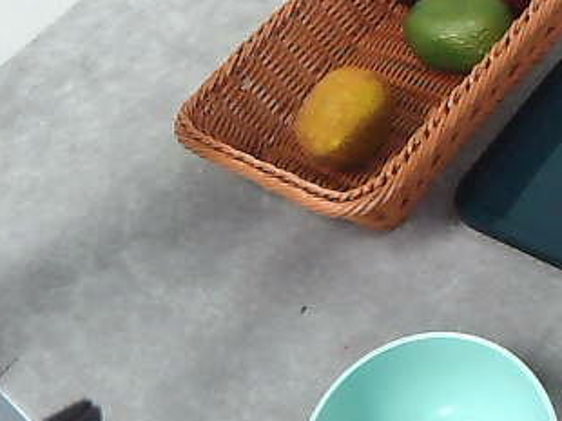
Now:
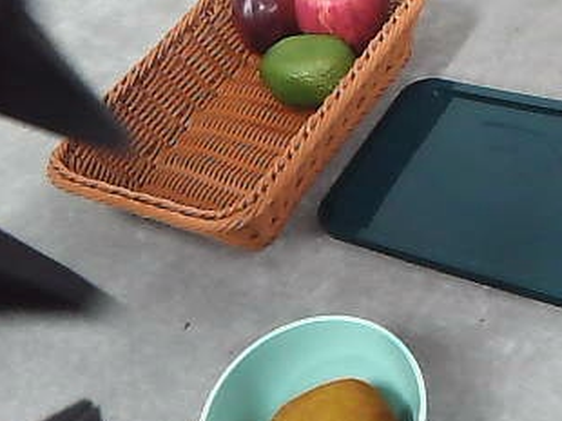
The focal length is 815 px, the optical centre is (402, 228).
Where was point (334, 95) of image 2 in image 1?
[484, 63]
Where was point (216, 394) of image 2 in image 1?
[323, 406]
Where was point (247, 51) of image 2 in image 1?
[393, 1]
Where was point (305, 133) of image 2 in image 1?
[447, 107]
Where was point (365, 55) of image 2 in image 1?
[524, 16]
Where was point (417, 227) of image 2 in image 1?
out of view
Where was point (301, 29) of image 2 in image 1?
out of view
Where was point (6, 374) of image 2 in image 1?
[121, 338]
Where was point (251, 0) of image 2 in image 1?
out of view
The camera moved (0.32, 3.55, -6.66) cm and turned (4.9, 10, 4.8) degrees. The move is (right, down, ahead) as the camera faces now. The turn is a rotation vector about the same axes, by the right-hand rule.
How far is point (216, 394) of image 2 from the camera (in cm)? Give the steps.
In image 1: (323, 406)
Lens distortion: small
Corrected for the turn = (323, 406) rotated by (-4.9, -10, -4.8) degrees = (191, 500)
Parallax in y = 500 - 394 = 106 px
Pixels from centre = 500 - 228 = 272 px
Depth = (focal length · move down - pixels from centre · move ahead) / parallax = (815 · 3.55 - 272 · (-6.66)) / 106 = (2893.25 - (-1811.52)) / 106 = 4704.77 / 106 = 44.4 cm
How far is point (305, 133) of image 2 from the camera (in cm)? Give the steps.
In image 1: (447, 107)
Lens distortion: small
Corrected for the turn = (447, 107) rotated by (-4.9, -10, -4.8) degrees = (297, 180)
Parallax in y = 180 - 133 = 47 px
Pixels from centre = 180 - 228 = -48 px
Depth = (focal length · move down - pixels from centre · move ahead) / parallax = (815 · 3.55 - (-48) · (-6.66)) / 47 = (2893.25 - 319.68) / 47 = 2573.57 / 47 = 54.8 cm
